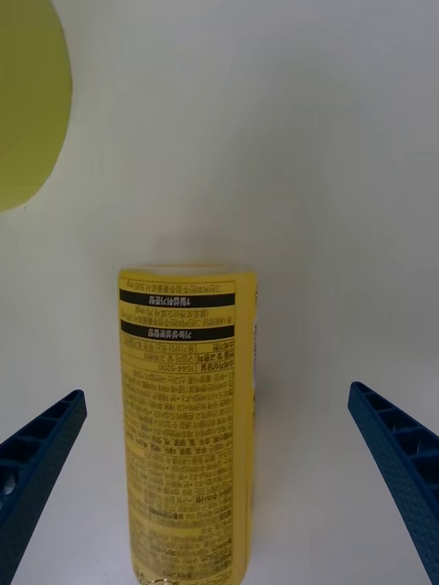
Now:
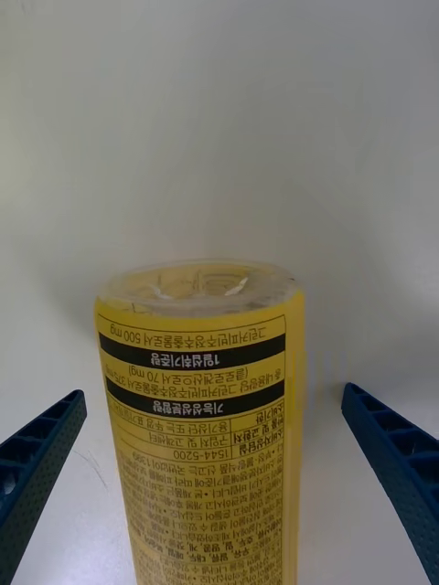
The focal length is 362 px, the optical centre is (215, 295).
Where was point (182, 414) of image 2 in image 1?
[165, 337]
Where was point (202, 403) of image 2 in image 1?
[178, 330]
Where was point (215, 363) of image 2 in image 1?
[187, 303]
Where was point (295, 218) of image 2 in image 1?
[259, 232]
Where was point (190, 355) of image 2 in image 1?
[173, 297]
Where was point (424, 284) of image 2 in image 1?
[346, 280]
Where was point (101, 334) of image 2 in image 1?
[121, 289]
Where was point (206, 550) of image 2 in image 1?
[176, 444]
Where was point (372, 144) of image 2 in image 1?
[309, 184]
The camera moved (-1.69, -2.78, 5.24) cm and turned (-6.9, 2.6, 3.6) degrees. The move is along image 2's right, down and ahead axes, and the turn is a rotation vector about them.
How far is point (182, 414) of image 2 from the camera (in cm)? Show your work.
Same point in image 1: (165, 337)
Lens distortion: small
With the camera's turn undone = (165, 337) rotated by (6.9, -2.6, -3.6) degrees = (150, 297)
Parallax in y = 297 - 414 = -117 px
Pixels from centre = 297 - 295 = 2 px
Depth = (focal length · move down - pixels from centre · move ahead) / parallax = (362 · (-2.78) - 2 · 5.24) / (-117) = (-1006.36 - 10.48) / (-117) = -1016.84 / (-117) = 8.7 cm
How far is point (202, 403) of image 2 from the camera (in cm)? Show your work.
Same point in image 1: (178, 330)
Lens distortion: small
With the camera's turn undone = (178, 330) rotated by (6.9, -2.6, -3.6) degrees = (162, 289)
Parallax in y = 289 - 403 = -114 px
Pixels from centre = 289 - 295 = -6 px
Depth = (focal length · move down - pixels from centre · move ahead) / parallax = (362 · (-2.78) - (-6) · 5.24) / (-114) = (-1006.36 - (-31.44)) / (-114) = -974.92 / (-114) = 8.6 cm
